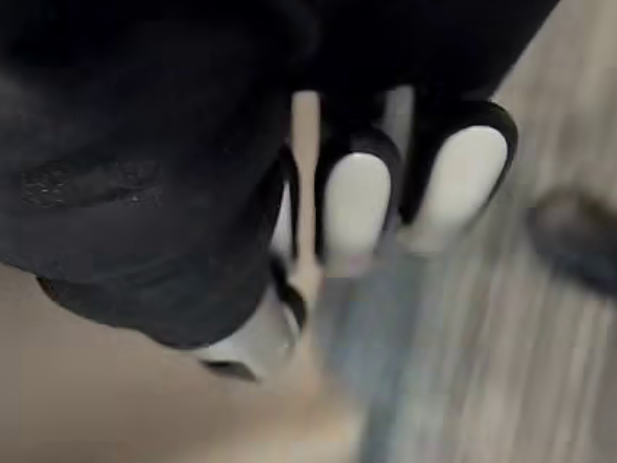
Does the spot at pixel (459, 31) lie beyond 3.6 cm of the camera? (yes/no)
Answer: Yes.
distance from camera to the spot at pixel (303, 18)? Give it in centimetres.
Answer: 6.4 cm.
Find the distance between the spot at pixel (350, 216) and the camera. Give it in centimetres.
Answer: 8.7 cm.
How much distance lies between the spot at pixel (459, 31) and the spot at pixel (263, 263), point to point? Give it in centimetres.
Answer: 5.4 cm.
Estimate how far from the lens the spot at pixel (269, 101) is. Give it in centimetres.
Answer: 6.7 cm.
